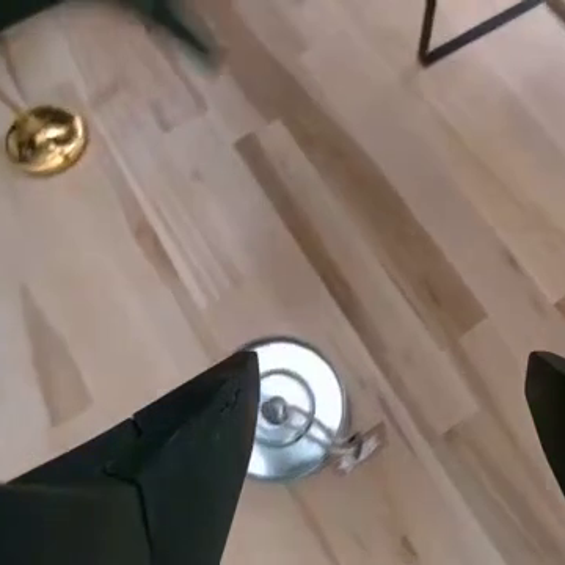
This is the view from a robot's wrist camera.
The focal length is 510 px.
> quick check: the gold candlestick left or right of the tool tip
Left.
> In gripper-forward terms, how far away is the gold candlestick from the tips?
33cm.
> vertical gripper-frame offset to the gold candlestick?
Up 3cm.
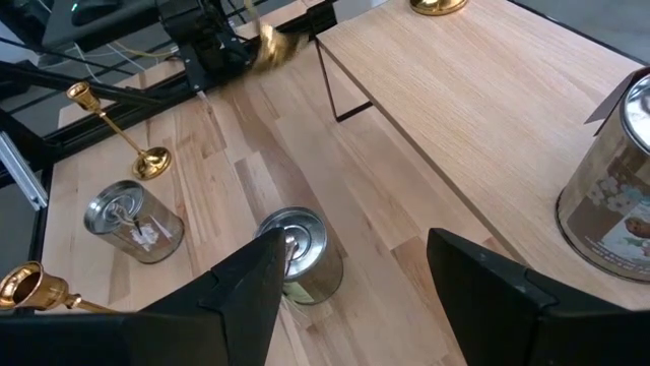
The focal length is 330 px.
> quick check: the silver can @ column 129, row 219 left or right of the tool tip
Left.
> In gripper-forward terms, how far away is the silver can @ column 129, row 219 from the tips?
24cm.
